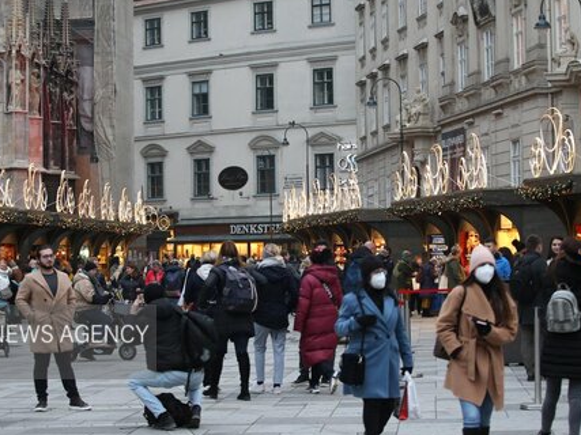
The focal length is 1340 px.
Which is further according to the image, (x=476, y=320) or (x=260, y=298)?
(x=260, y=298)

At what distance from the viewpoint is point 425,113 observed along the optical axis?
49.8m

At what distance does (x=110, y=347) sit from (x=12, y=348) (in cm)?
345

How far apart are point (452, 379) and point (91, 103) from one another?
5115 cm

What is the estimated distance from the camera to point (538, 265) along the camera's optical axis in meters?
17.6

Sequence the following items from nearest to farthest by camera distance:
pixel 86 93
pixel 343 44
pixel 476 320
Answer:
pixel 476 320, pixel 86 93, pixel 343 44

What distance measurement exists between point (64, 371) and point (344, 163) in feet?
170

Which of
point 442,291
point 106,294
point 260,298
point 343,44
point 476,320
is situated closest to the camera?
point 476,320

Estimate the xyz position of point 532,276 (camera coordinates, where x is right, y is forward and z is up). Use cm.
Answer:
(321, 1778, -79)

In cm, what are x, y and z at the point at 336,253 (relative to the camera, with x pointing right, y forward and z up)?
(185, 5349, -144)

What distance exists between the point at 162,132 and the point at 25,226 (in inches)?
1578

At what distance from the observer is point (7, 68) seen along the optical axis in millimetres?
44539

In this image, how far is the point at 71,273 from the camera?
39.8 m

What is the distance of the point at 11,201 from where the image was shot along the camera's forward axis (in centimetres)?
4409

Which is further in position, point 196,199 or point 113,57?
point 196,199

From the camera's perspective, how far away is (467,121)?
44793 mm

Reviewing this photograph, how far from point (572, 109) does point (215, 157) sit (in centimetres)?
4384

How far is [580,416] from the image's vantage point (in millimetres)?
11108

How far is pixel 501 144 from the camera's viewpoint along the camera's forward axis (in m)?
41.4

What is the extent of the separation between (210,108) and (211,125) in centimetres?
103

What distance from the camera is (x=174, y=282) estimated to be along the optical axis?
24.7 metres

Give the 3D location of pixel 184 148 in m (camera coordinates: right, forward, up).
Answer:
(-6.23, 78.45, 4.03)

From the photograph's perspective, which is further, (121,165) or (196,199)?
(196,199)
